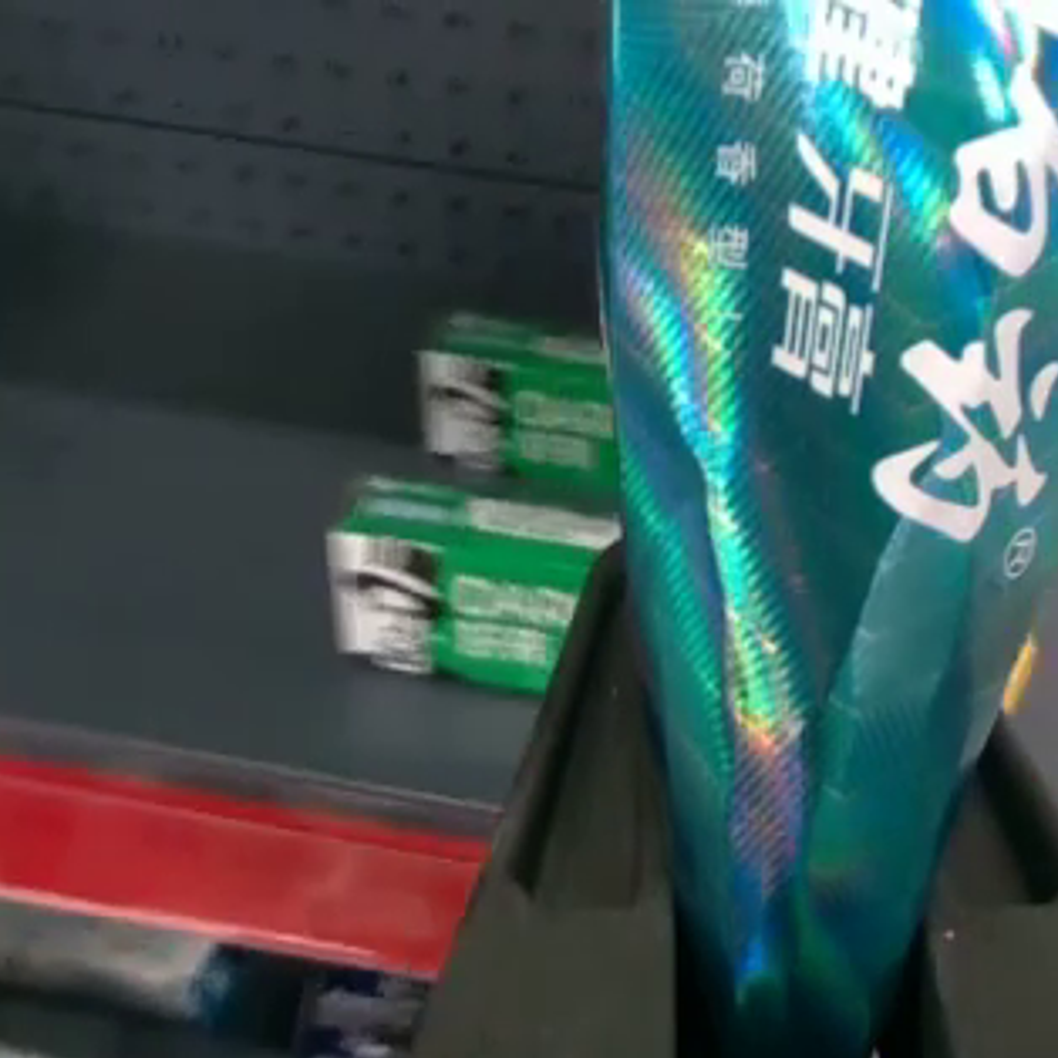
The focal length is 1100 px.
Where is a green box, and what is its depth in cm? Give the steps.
Position in the image: (459, 567)
Opposite edges: (447, 673), (480, 498)
Size in pixels = sqrt((480 - 447)^2 + (673 - 498)^2) = 178 px
True size: about 5.1 cm
Depth = focal length * true size / size in pixels = 1100 * 5.1 / 178 = 31.5 cm
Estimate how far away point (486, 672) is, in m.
0.311
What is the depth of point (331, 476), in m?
0.378
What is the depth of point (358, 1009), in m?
0.659
